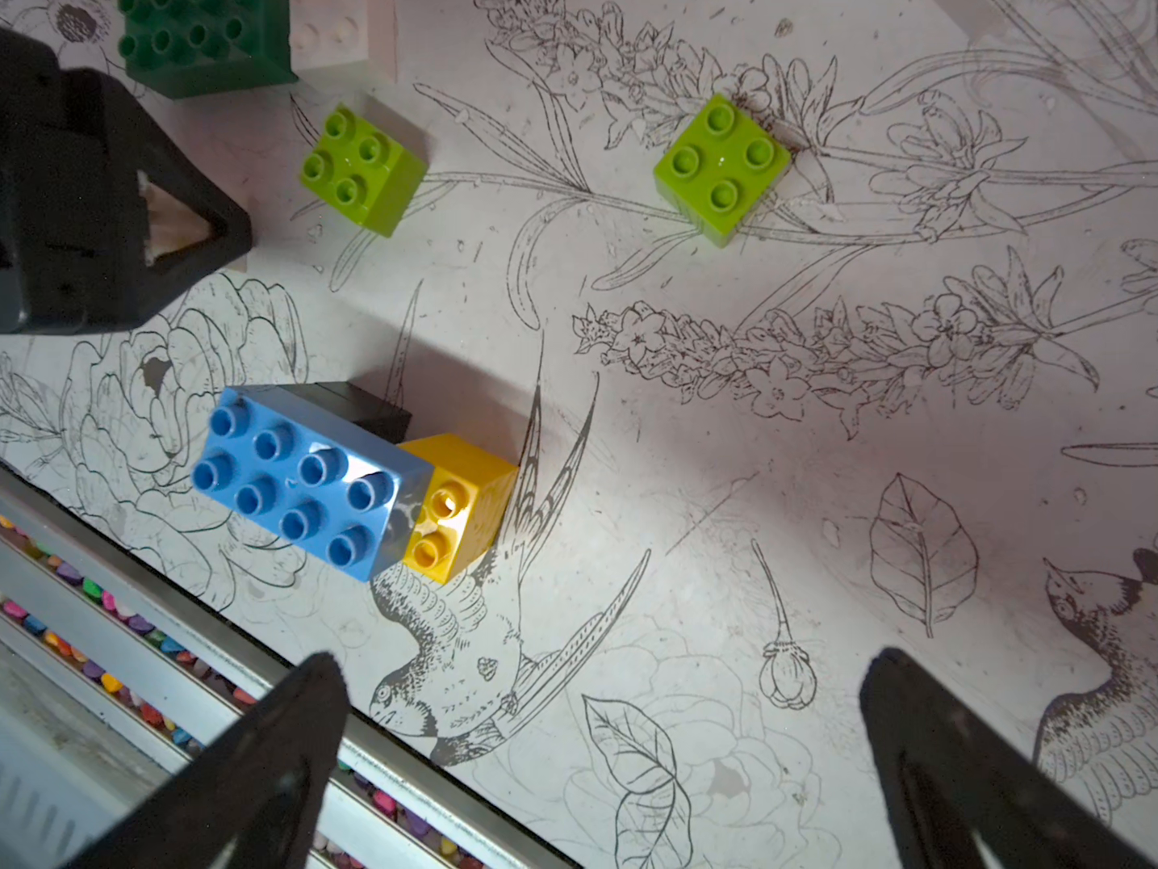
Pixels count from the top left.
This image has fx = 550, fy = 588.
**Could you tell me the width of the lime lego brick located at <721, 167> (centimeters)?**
I'd estimate 3.2 centimeters.

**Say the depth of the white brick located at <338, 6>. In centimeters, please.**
20.0 centimeters, roughly.

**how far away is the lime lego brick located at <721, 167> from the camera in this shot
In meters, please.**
The depth is 0.175 meters.

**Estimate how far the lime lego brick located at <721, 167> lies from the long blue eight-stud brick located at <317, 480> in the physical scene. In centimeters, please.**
Around 15.1 centimeters, point to point.

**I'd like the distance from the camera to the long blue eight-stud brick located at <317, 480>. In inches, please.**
Its depth is about 6.1 inches.

